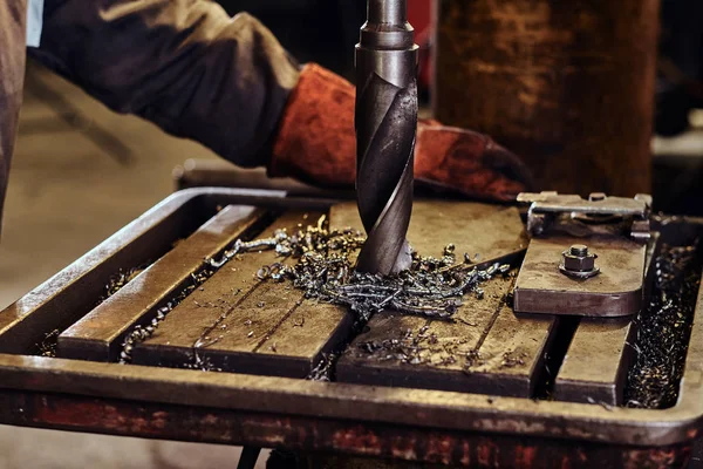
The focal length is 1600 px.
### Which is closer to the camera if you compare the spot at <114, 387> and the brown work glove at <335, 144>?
The spot at <114, 387> is nearer.

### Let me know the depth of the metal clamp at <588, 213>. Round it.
Roughly 153 centimeters.

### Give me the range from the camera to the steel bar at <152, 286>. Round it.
143 centimeters, roughly.

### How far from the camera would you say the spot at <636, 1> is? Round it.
Roughly 207 centimeters from the viewpoint.

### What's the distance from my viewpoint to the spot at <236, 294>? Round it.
140 centimeters, roughly.

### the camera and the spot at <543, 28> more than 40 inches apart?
Yep

